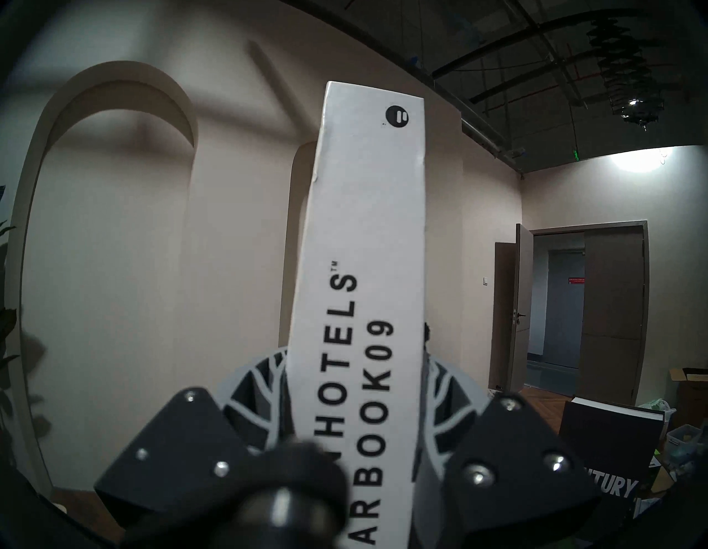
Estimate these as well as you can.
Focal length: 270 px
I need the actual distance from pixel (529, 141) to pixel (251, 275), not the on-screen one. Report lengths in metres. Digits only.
5.820
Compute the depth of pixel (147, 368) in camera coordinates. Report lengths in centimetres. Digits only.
121.0
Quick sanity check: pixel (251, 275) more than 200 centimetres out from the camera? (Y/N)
N
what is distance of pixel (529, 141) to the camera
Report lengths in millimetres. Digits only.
4693
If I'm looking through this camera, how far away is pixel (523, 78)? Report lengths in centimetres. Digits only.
265.9
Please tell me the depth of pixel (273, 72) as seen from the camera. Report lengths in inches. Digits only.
54.8
